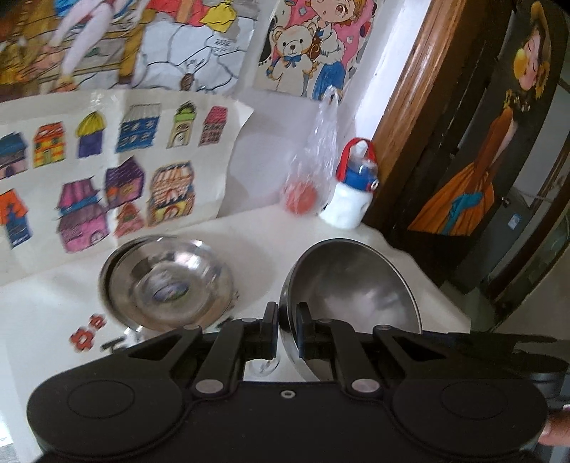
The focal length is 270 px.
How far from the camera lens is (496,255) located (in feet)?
5.02

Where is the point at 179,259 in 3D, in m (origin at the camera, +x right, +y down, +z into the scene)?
(-0.148, 0.019, 0.344)

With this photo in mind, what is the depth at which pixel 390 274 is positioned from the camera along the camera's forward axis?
0.669 feet

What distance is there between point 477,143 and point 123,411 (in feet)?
3.42

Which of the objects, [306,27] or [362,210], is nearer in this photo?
[306,27]

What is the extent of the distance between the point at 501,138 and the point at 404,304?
1.02 meters

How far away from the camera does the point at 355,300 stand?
0.676 ft

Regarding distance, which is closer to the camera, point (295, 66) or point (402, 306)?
point (402, 306)

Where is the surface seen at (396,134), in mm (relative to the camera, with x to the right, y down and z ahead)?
(244, -248, 526)

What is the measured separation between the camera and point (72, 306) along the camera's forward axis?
0.787ft

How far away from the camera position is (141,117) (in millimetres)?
255

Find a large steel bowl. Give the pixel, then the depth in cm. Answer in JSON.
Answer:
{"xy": [351, 285], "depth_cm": 20.8}

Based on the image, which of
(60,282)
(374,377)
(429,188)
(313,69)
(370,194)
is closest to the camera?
(374,377)

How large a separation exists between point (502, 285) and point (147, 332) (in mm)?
2534

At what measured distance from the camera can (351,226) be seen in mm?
575

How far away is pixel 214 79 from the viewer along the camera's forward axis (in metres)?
0.29

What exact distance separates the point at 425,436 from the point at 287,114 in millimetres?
475

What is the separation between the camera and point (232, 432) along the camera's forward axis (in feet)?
0.15
